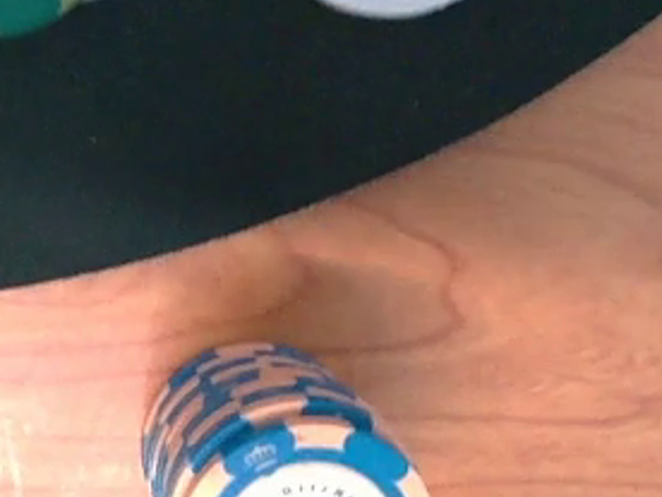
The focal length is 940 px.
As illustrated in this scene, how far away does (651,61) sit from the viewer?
0.17 m

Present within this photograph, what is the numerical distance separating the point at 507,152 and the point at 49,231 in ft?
0.27

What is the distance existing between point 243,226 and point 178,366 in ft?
0.09

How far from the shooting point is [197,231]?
0.16 meters

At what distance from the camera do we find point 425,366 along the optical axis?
0.18 metres

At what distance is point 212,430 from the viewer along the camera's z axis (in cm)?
14.1

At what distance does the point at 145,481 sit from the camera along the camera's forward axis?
6.75 inches

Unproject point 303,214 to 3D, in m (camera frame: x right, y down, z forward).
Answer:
(-0.005, -0.006, 0.167)

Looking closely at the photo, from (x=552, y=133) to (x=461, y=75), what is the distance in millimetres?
21

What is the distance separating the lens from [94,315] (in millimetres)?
163

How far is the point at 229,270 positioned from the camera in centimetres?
16.6

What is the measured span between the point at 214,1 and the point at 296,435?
7.1 cm

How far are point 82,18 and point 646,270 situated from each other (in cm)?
11.1

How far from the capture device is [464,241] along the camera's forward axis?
0.573ft

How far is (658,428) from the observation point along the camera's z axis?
0.19 m

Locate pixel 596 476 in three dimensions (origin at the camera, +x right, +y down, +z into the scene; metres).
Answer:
(0.050, 0.044, 0.191)

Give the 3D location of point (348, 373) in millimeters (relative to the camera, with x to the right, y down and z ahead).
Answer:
(3, 23, 175)

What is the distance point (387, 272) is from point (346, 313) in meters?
0.01

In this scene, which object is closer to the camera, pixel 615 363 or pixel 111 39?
pixel 111 39
